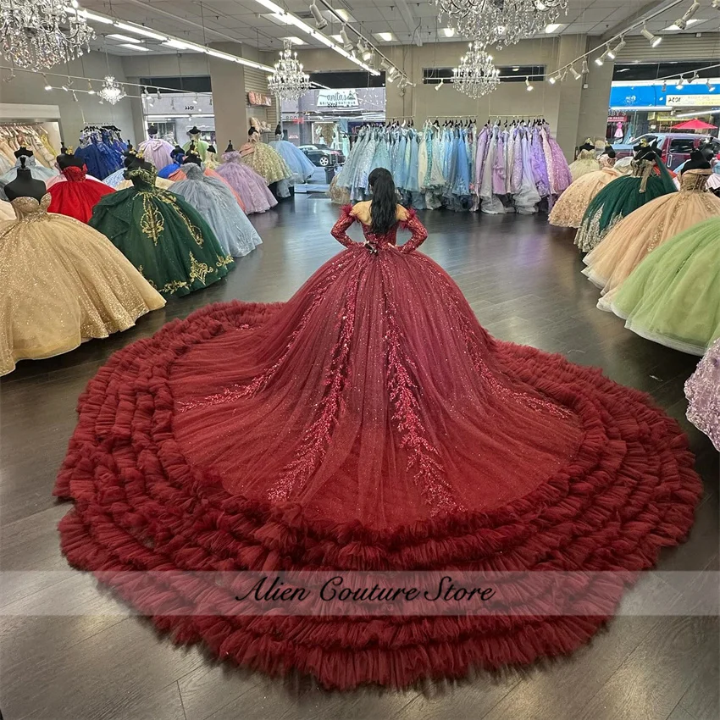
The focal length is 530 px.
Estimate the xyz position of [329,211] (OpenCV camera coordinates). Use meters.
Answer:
(-0.54, -2.62, 9.34)

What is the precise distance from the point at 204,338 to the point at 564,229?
6.02 m

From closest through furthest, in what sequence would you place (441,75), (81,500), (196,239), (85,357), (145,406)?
(81,500)
(145,406)
(85,357)
(196,239)
(441,75)

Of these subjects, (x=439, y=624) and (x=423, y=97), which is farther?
(x=423, y=97)

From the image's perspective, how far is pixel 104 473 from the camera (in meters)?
2.15

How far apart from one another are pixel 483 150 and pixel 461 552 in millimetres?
8735

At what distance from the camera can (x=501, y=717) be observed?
1356 mm

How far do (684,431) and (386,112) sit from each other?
11702mm

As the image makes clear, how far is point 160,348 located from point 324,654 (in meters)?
2.35

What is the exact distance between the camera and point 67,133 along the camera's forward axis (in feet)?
34.9

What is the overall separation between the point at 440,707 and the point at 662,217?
160 inches

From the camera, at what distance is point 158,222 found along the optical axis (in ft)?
15.0

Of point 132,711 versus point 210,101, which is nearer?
point 132,711

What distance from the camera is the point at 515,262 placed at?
579cm

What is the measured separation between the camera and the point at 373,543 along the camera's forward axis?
177 cm

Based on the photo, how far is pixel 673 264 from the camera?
10.3ft

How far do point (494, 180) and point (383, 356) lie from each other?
766 centimetres

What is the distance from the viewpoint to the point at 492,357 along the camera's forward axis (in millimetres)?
2764

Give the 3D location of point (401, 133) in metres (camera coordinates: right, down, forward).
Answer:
(0.74, -4.06, 9.51)

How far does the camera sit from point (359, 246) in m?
2.51

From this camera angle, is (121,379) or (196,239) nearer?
(121,379)

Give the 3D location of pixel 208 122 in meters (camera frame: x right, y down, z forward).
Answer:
(-3.55, -5.58, 12.47)

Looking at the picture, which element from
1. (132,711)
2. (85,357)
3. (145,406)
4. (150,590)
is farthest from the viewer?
(85,357)
